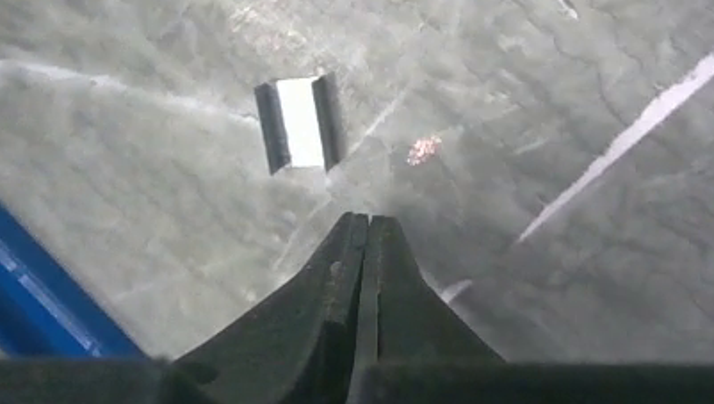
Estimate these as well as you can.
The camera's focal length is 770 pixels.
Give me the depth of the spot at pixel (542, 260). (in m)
About 0.152 m from the camera.
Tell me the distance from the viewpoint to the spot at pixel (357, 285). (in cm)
10.6 cm, roughly.
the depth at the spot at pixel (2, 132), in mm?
Roughly 187 mm from the viewpoint.
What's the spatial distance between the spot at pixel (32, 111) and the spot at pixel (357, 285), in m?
Roughly 0.112 m in a straight line.
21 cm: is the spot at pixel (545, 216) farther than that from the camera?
No.
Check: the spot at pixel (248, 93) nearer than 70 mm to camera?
No.
